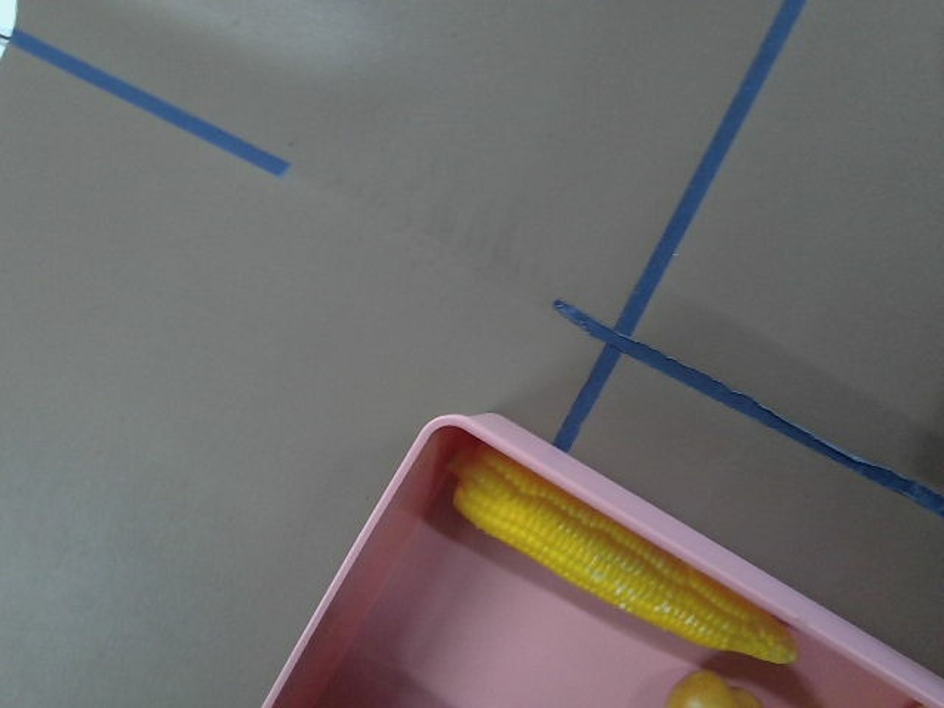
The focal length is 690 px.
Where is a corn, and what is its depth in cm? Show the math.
Pixel: (499, 494)
Opposite edges: (452, 469), (786, 663)
Span in the image = √((786 − 452)² + (663 − 469)²) = 386 px
True span ≈ 18.3 cm
Distance from the camera = focal length × true span / span in the image = 690 × 18.3 / 386 = 32.7 cm
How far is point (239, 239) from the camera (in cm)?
38.9
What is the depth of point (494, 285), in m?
0.368
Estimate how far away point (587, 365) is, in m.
0.362
